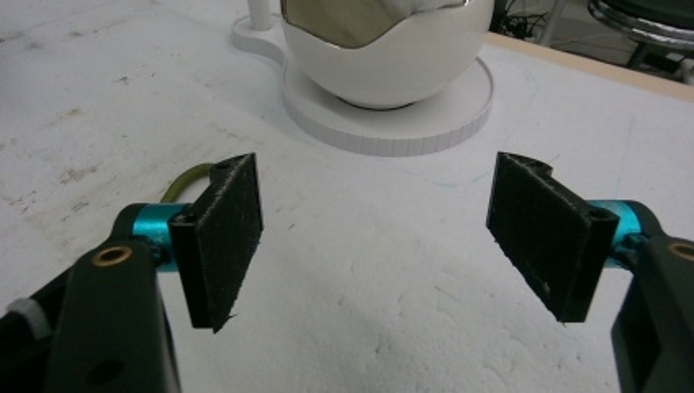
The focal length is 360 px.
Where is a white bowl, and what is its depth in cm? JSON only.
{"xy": [387, 74], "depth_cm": 20.3}
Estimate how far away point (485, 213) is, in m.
0.206
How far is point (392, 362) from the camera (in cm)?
15.2
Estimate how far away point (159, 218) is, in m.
0.081
